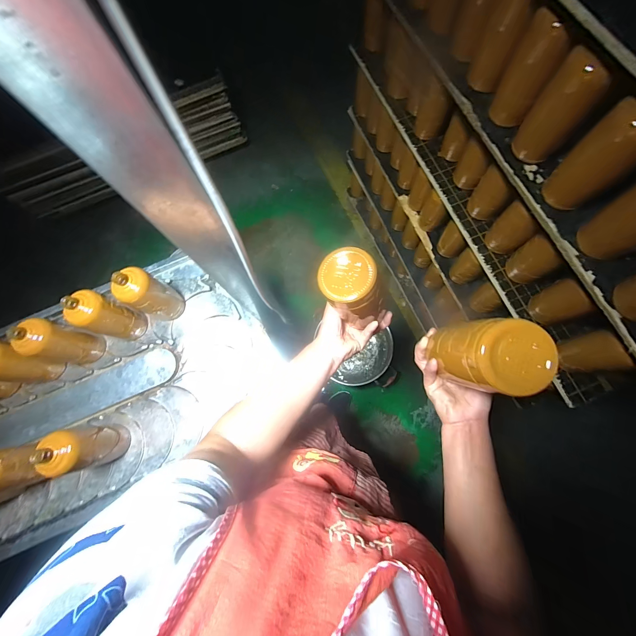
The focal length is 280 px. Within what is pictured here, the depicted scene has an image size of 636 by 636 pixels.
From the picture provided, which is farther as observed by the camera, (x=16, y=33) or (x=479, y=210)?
(x=479, y=210)

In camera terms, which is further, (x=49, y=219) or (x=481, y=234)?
(x=49, y=219)

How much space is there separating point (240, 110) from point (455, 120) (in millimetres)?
1229

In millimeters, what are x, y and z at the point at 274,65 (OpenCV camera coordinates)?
(-209, -1212, 1362)

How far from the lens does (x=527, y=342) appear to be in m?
0.280

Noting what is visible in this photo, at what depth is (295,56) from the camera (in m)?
1.334

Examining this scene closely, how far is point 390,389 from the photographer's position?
1309 millimetres

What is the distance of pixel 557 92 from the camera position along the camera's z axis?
440 mm

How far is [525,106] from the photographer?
49.5 centimetres

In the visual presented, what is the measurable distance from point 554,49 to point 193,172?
0.570 metres

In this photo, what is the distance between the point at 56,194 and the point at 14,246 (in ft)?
1.025

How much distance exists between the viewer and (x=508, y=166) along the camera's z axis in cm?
53.9

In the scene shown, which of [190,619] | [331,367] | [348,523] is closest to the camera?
[190,619]

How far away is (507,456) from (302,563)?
4.159 ft

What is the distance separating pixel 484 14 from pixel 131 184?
2.271ft

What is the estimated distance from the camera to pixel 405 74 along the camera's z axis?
0.765 metres

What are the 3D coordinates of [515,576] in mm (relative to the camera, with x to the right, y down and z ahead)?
(216, 282, 310)

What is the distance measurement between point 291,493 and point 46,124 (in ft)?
1.121

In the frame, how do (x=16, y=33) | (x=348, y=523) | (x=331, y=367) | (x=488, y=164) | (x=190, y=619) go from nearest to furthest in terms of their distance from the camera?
(x=16, y=33) → (x=190, y=619) → (x=348, y=523) → (x=331, y=367) → (x=488, y=164)

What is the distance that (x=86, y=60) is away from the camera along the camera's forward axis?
14.4 centimetres

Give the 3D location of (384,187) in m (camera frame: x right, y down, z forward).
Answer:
(0.267, -0.523, 1.139)

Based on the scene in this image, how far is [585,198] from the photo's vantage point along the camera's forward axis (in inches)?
18.24

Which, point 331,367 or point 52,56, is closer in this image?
point 52,56
